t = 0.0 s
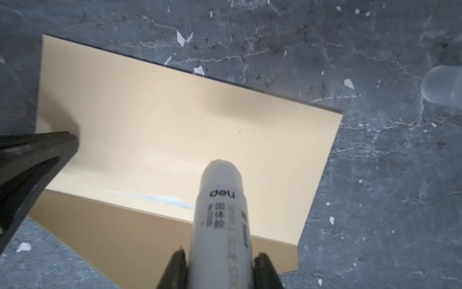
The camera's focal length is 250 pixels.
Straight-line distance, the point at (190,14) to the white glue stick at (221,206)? 12.4 centimetres
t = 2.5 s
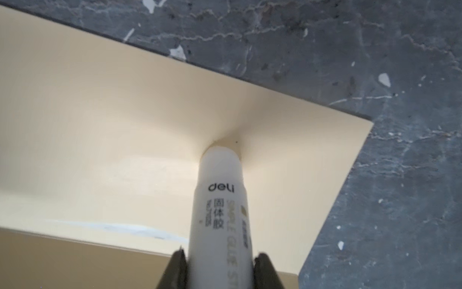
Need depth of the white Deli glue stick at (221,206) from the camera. 10.7 centimetres
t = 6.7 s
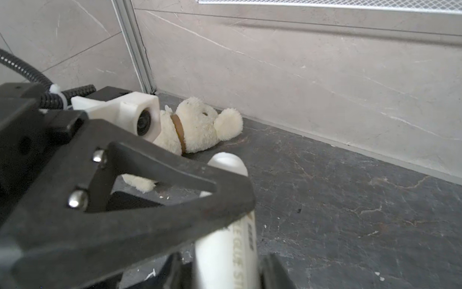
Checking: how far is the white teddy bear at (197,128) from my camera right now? 51.8 centimetres
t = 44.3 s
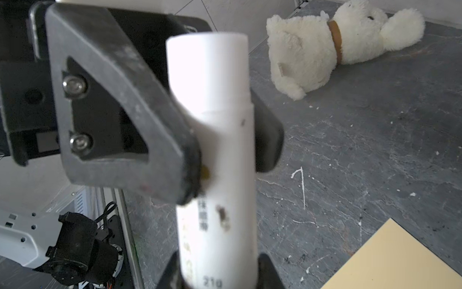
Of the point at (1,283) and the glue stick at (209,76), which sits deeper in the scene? the point at (1,283)
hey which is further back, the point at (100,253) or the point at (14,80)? the point at (100,253)
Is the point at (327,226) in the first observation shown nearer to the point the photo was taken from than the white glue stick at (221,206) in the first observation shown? no
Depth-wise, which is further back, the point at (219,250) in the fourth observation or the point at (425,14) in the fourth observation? the point at (425,14) in the fourth observation
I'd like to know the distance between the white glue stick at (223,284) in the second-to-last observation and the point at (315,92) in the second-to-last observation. 50.0 centimetres
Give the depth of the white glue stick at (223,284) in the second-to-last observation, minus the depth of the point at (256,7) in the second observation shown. -3.2 centimetres
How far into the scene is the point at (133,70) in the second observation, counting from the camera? 11.7 centimetres
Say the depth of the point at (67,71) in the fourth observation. 8.6 centimetres
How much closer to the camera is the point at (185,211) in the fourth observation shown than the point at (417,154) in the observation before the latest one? 42.2 centimetres
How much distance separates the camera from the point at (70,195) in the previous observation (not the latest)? 8.0 centimetres
